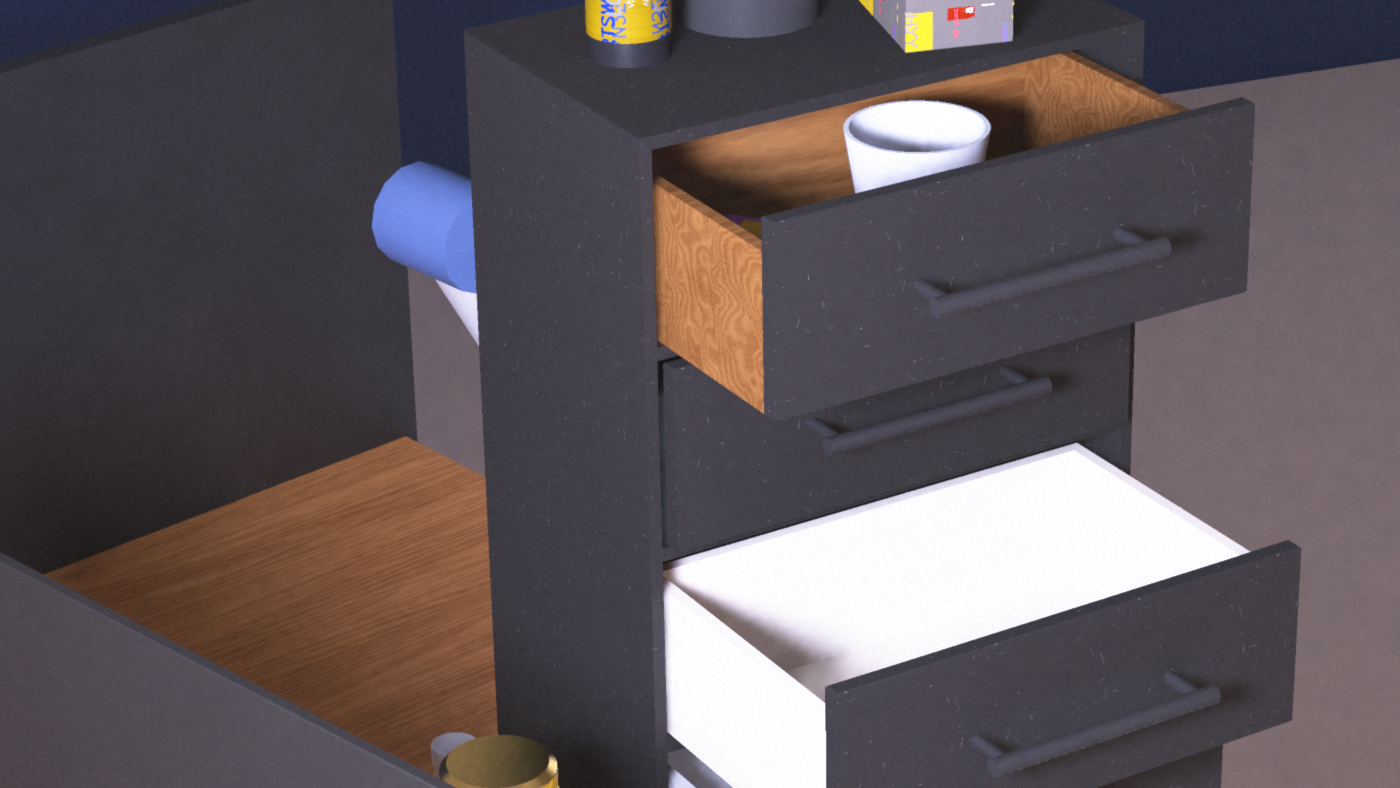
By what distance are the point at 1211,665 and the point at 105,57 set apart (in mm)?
1119

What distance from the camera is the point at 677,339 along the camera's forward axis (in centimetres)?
217.4

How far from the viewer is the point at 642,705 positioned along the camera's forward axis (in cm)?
229.5

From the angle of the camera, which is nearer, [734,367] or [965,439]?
[734,367]

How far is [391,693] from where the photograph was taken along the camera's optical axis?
289.1cm

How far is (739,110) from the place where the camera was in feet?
7.10

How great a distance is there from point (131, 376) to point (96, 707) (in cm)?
101.0

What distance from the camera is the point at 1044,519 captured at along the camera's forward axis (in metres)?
2.43

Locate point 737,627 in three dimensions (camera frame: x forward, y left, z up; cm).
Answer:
(233.1, -2.3, -14.1)

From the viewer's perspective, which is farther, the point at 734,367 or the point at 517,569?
the point at 517,569

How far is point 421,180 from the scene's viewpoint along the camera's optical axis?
8.945ft

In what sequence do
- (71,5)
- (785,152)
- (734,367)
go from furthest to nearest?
1. (71,5)
2. (785,152)
3. (734,367)

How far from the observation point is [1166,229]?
2188mm

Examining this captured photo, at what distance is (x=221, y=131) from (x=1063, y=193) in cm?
109.2

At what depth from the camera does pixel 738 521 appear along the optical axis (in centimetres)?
224.7

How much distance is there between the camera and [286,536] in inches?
123.12

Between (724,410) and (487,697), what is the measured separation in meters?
0.73

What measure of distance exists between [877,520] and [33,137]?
0.89 m

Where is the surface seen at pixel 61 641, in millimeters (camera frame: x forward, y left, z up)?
(2092, 347, -134)

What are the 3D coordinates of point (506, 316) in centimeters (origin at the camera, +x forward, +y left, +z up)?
(233.2, 11.7, 4.7)

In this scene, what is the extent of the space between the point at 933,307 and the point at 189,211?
1.12 m

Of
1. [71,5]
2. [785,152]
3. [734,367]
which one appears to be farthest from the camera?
[71,5]

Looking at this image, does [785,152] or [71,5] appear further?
[71,5]
